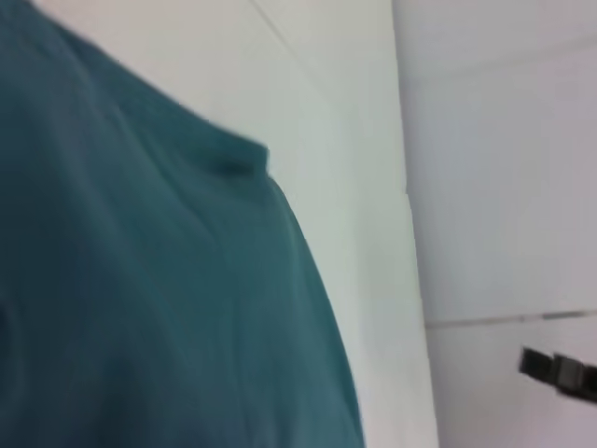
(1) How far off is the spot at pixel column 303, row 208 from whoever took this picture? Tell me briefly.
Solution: 47.0 cm from the camera.
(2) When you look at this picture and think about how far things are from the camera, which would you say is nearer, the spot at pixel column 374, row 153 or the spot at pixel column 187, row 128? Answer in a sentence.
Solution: I'd say the spot at pixel column 187, row 128.
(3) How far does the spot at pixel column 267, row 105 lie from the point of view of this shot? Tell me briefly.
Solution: 43.4 cm or so.
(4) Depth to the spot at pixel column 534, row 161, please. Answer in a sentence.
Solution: The spot at pixel column 534, row 161 sits about 83.2 cm away.
